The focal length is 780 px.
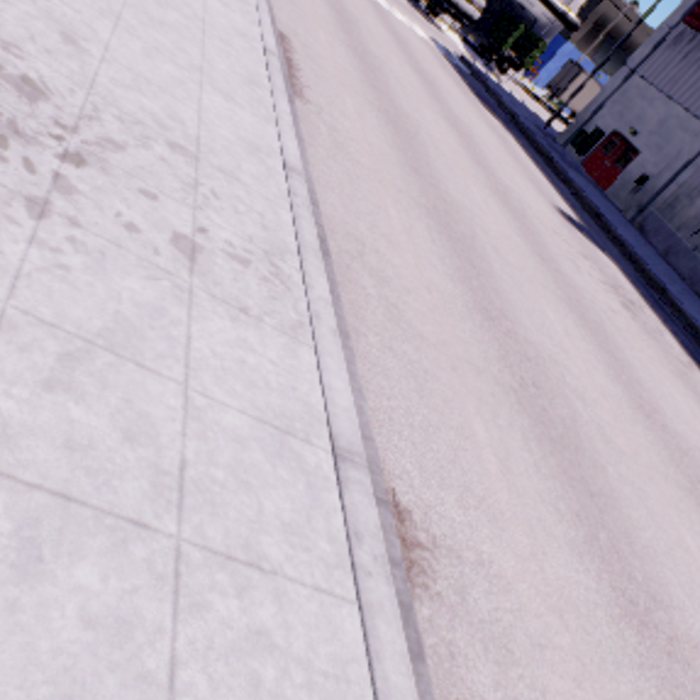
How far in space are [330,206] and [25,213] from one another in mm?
5679

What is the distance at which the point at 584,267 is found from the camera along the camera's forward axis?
65.2 feet

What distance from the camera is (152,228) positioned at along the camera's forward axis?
21.1ft

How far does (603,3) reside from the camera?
7140 cm

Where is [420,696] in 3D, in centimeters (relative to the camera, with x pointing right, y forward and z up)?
(43, 496, -208)

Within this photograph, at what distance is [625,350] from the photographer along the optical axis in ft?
52.4

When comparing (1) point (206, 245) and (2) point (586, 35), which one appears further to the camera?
(2) point (586, 35)

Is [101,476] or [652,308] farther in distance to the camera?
[652,308]

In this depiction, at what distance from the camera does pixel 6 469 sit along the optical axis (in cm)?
384

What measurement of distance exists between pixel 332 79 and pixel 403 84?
264 inches

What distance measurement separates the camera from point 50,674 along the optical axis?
331 centimetres

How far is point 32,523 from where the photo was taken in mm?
3740

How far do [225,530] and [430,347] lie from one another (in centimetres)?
514

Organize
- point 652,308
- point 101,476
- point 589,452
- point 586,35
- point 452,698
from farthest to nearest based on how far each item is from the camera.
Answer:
point 586,35 → point 652,308 → point 589,452 → point 452,698 → point 101,476

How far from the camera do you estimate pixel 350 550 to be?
5161 mm

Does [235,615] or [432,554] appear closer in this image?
[235,615]

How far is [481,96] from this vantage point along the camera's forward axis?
3542 centimetres

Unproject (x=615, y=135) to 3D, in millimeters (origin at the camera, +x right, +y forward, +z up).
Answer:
(12923, 37513, 10568)

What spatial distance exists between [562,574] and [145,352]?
447 centimetres

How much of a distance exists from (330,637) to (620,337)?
13.5 m

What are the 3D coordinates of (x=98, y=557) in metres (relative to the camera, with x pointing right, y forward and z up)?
(-1.22, 3.86, -0.99)

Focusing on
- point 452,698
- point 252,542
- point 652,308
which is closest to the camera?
point 252,542

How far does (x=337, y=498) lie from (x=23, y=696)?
2.62 m
